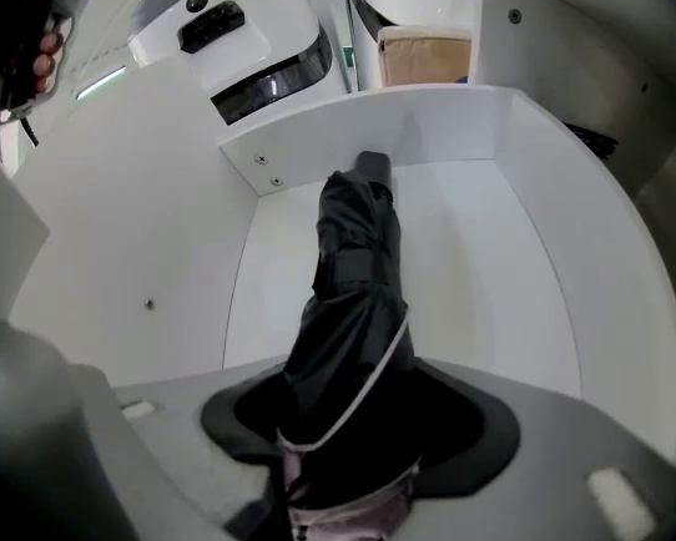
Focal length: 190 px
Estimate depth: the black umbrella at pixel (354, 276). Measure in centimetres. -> about 9.6 cm
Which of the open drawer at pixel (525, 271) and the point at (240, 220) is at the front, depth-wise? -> the open drawer at pixel (525, 271)
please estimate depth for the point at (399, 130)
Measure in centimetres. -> about 14.8 cm
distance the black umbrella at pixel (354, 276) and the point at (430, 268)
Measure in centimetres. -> about 7.9 cm
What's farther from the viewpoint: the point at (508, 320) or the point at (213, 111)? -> the point at (213, 111)
